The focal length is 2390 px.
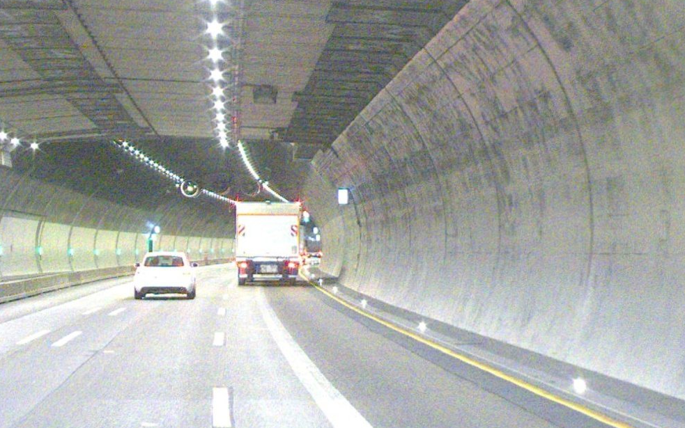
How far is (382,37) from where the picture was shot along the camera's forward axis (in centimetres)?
4009

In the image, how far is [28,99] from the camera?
197ft

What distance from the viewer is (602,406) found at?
22920 mm

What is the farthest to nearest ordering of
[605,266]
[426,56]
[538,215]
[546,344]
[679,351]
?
[426,56]
[538,215]
[546,344]
[605,266]
[679,351]

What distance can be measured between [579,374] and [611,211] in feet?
12.6

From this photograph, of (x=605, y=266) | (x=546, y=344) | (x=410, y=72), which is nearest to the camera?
(x=605, y=266)

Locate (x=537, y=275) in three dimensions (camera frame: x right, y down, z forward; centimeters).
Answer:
(307, 96, 3758)

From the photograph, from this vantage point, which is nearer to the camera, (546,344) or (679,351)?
(679,351)

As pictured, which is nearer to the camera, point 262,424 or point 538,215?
point 262,424

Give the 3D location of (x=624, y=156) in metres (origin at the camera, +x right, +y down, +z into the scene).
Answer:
(3.40, -0.69, 28.89)

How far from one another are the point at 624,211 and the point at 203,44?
16.3 metres

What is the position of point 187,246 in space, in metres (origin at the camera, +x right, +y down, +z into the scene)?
(-4.74, 0.99, 72.71)

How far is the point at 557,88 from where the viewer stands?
32462 mm

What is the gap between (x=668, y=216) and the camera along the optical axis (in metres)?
26.4

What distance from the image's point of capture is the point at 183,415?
2153cm

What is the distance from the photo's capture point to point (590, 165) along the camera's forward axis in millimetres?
31677

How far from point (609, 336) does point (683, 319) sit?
436 centimetres

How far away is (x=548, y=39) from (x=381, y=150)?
39270mm

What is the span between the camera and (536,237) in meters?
38.1

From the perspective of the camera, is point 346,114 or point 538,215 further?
point 346,114

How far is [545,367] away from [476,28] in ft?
26.7

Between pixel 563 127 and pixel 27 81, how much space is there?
75.7ft

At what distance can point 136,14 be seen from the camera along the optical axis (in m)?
39.0
